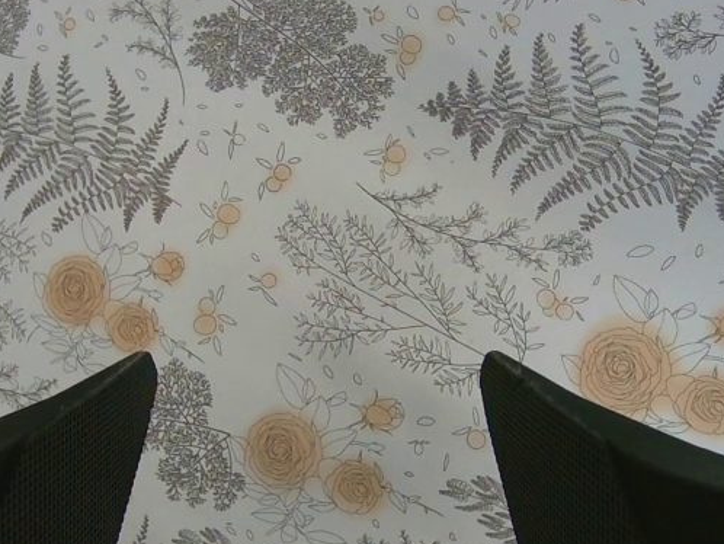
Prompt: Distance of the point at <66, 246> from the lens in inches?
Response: about 12.4 in

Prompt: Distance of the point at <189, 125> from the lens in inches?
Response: about 12.4 in

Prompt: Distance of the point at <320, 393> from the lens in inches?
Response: about 11.5 in

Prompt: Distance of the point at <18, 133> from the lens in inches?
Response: about 12.8 in

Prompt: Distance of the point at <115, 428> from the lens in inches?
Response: about 4.5 in

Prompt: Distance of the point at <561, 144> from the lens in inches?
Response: about 11.6 in

